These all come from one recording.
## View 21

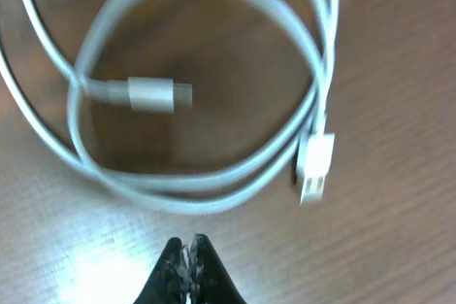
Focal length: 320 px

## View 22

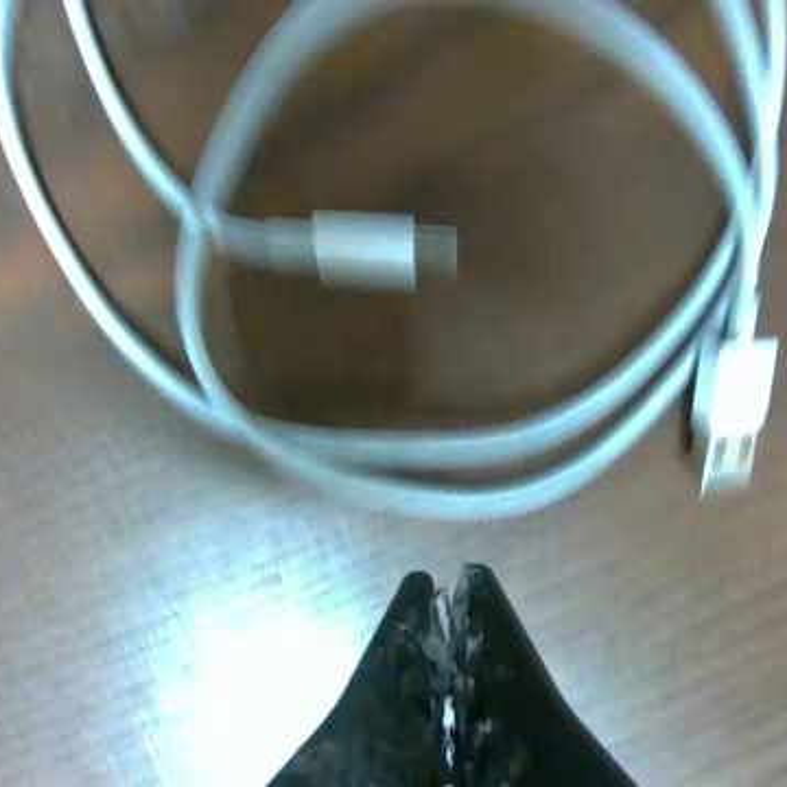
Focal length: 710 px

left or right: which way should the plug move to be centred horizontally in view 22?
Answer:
left
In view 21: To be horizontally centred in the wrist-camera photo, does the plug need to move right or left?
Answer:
left
